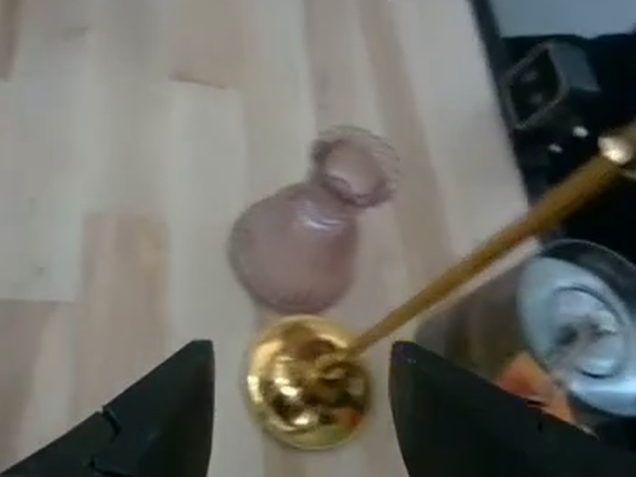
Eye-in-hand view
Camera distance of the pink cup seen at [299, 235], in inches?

10.8 inches

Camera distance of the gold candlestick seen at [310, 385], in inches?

11.4 inches

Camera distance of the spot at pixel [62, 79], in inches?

12.7 inches

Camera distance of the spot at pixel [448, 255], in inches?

14.7 inches

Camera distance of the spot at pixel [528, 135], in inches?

16.9 inches

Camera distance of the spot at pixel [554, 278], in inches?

10.7 inches

